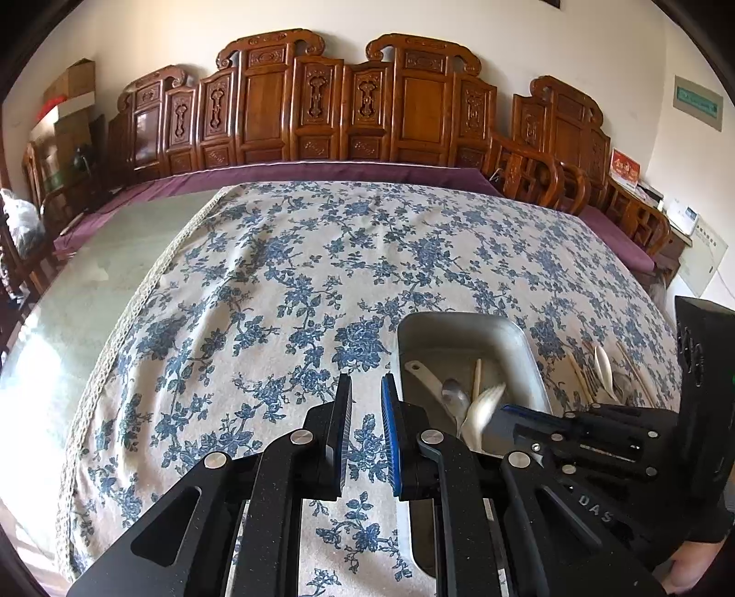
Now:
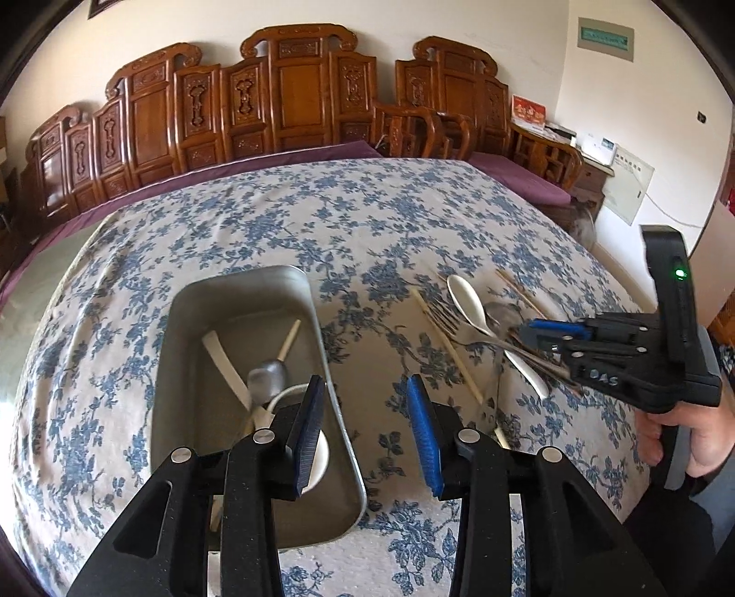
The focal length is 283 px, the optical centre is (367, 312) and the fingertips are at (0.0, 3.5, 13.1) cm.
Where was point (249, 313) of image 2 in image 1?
[445, 348]
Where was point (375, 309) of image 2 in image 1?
[544, 364]
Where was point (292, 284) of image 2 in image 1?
[502, 334]
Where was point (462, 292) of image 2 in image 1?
[600, 359]
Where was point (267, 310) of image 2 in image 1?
[462, 348]
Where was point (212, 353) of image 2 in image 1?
[425, 381]
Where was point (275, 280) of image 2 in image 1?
[487, 327]
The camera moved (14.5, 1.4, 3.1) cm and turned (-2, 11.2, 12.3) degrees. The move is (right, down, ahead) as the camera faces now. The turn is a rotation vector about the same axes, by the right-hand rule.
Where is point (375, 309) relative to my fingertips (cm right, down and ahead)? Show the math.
Same point in image 1: (544, 364)
Lens distortion: too large to triangulate
Depth: about 28.0 cm
Right of the camera = (x - centre x) * depth / focal length = (375 - 367) * 28.0 / 283 = 0.8 cm
Down from the camera = (y - centre y) * depth / focal length = (309 - 312) * 28.0 / 283 = -0.3 cm
Offset = (right, down, depth) - fingertips = (0.8, -0.3, 28.0) - (0.0, 3.5, 13.1) = (0.8, -3.8, 14.9) cm
Between the fingers? no
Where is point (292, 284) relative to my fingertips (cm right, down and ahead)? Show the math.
Same point in image 1: (502, 334)
Lens distortion: too large to triangulate
Depth: about 24.2 cm
Right of the camera = (x - centre x) * depth / focal length = (292 - 367) * 24.2 / 283 = -6.4 cm
Down from the camera = (y - centre y) * depth / focal length = (284 - 312) * 24.2 / 283 = -2.4 cm
Offset = (right, down, depth) - fingertips = (-6.4, -2.4, 24.2) - (0.0, 3.5, 13.1) = (-6.4, -5.9, 11.1) cm
Between the fingers? no
